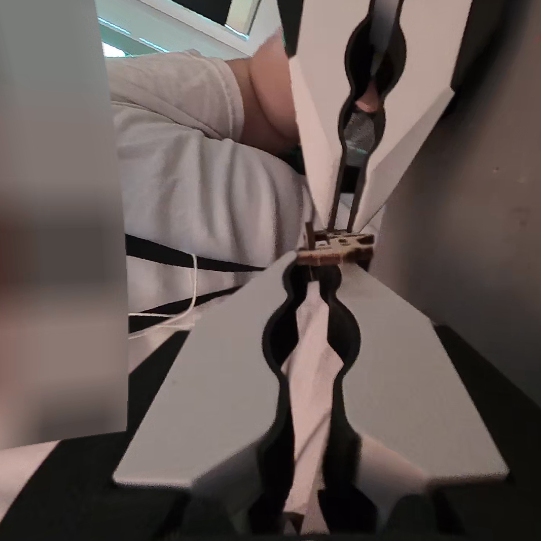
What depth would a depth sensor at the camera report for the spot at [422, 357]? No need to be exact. ~0.08 m
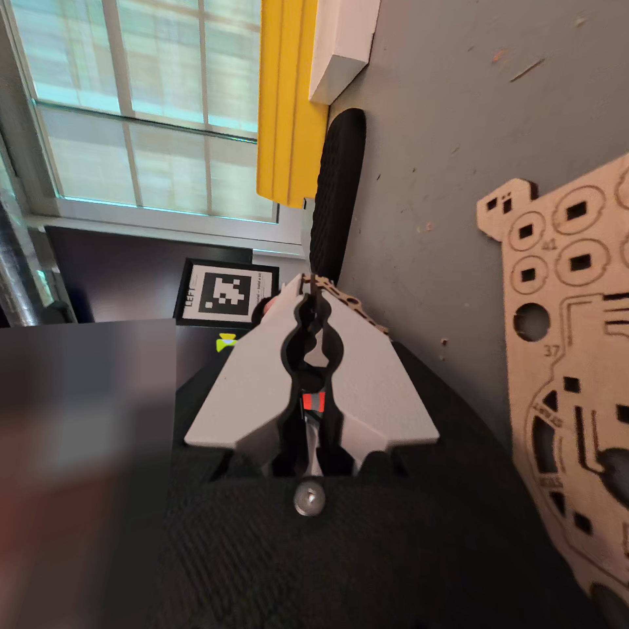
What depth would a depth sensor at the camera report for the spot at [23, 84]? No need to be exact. ~2.04 m
